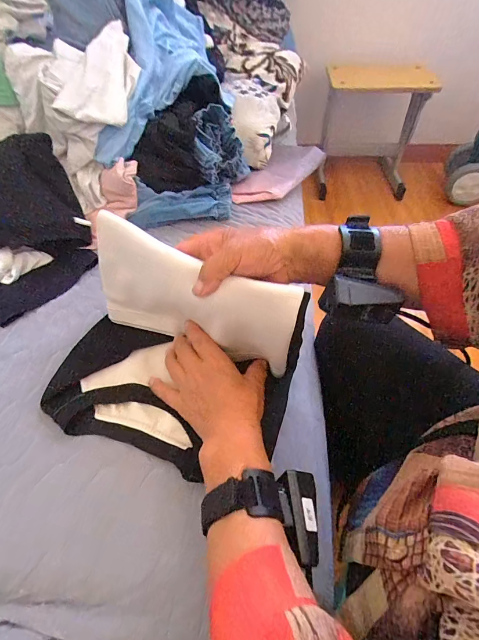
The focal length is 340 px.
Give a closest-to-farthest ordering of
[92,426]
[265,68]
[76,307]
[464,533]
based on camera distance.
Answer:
1. [464,533]
2. [92,426]
3. [76,307]
4. [265,68]

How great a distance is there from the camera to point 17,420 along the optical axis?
353 millimetres

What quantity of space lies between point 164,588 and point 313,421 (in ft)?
0.707

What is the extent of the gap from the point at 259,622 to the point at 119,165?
58.9 centimetres

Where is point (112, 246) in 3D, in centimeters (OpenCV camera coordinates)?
(-14.0, -8.1, 36.9)

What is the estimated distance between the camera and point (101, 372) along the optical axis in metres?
0.397

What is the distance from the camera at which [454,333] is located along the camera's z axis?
1.077ft

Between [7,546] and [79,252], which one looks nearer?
[7,546]

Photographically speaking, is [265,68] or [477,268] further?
[265,68]

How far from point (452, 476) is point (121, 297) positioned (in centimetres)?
37.2

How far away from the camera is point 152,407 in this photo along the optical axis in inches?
14.52

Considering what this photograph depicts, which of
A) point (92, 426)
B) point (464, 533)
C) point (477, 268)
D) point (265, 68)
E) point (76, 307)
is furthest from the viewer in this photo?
point (265, 68)

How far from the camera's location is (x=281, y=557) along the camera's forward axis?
21.7cm

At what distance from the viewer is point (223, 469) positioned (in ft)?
0.875

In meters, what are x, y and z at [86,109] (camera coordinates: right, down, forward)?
(-0.231, -0.317, 0.507)

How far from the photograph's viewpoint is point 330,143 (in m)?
1.365

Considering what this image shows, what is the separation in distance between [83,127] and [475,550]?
2.103 ft

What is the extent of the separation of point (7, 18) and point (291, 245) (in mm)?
562

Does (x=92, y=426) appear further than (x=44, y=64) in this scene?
No

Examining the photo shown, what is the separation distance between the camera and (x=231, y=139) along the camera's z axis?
588mm

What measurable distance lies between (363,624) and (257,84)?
35.85 inches

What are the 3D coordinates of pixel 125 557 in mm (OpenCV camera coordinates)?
(-99, 205, 287)

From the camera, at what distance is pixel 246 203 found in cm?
63.1
